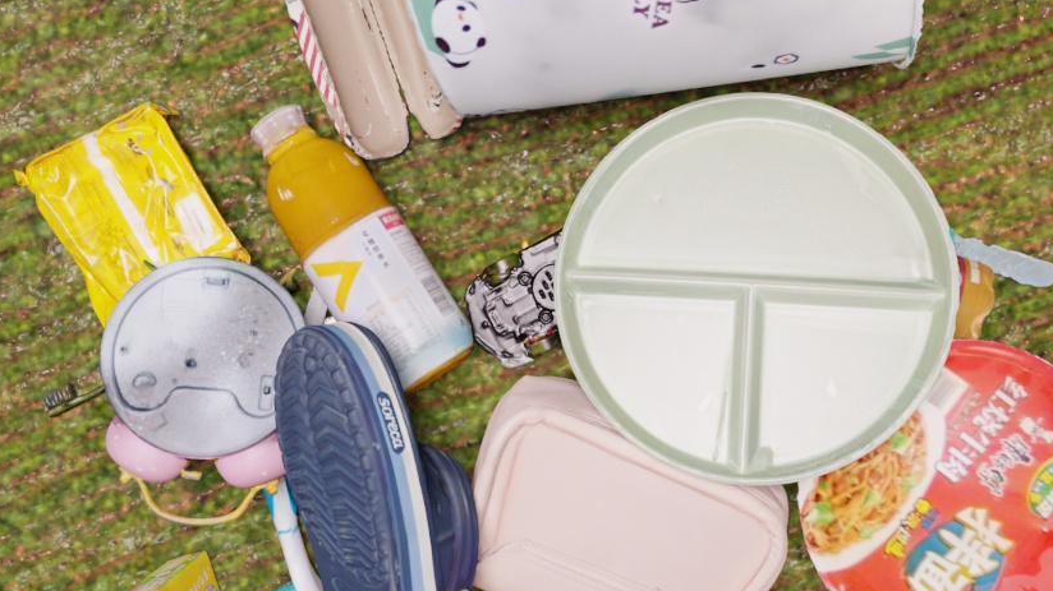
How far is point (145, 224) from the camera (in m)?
0.722
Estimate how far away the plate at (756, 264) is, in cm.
68.2
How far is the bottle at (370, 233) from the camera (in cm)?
72.0
